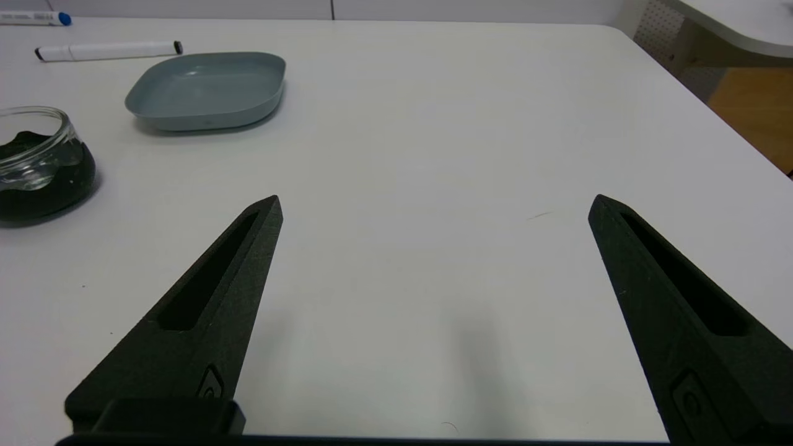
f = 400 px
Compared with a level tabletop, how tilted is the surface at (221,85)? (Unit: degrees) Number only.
7
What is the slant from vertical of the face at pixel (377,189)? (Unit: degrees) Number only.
90
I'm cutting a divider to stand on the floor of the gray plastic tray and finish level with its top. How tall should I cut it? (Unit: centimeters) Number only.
2.1
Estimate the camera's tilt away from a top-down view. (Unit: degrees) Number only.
47
